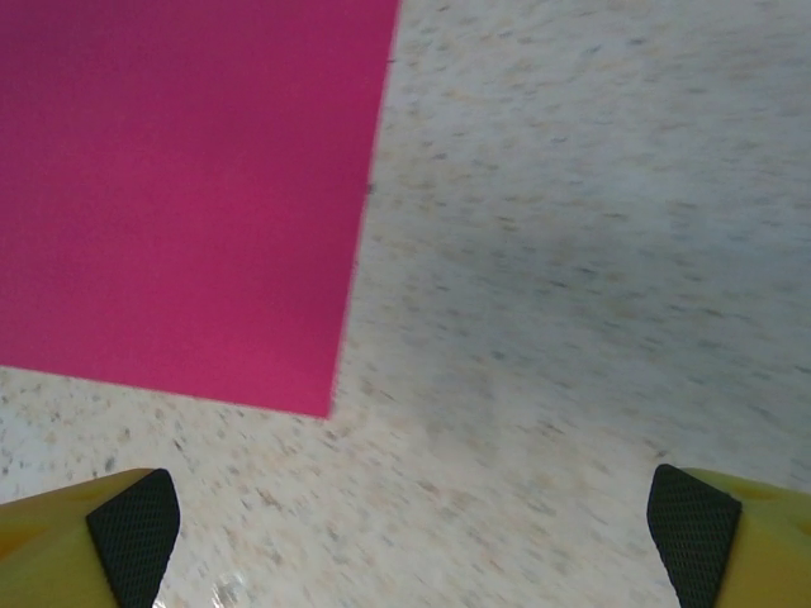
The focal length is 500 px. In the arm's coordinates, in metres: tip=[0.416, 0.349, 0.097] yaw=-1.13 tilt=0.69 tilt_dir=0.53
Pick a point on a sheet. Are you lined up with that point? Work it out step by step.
Sheet: pixel (179, 190)
Spot straight below the gripper: (431, 460)
Offset right in the image ≈ -0.100 m
Offset up in the image ≈ 0.105 m
Image right, in the arm's axes = (cos(yaw), sin(yaw)) = (cos(-1.13), sin(-1.13)) = (0.427, -0.904)
Image up, in the arm's axes = (-sin(yaw), cos(yaw)) = (0.904, 0.427)
Move = offset right × image right + offset up × image up = -0.100 × (0.427, -0.904) + 0.105 × (0.904, 0.427) = (0.052, 0.135) m
New position = tip + move = (0.416, 0.349) + (0.052, 0.135) = (0.468, 0.484) m
Distance to move = √(0.052² + 0.135²) = 0.145 m
Lined up (within 0.02 m)? 0.145 ≥ 0.02, so no
